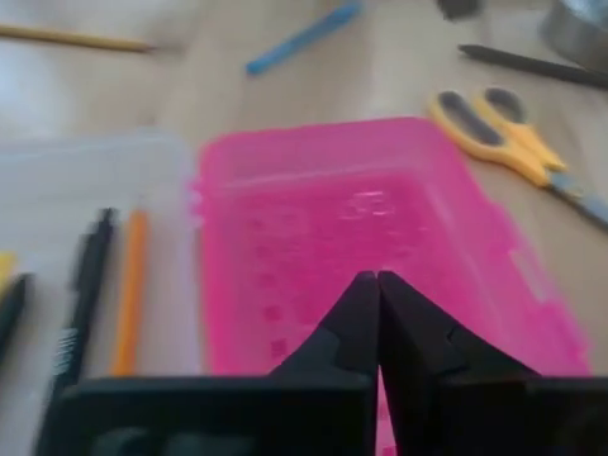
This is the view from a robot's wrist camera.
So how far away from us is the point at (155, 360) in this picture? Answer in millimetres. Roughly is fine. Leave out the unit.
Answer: 172
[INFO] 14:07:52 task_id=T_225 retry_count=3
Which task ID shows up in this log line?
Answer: The task ID in the log line is T_225.
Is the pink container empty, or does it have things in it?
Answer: it looks empty
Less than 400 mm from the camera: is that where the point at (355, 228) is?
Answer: yes
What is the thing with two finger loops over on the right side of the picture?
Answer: a pair of scissors
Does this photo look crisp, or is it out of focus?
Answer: It is out of focus, with soft, blurry edges on most things.
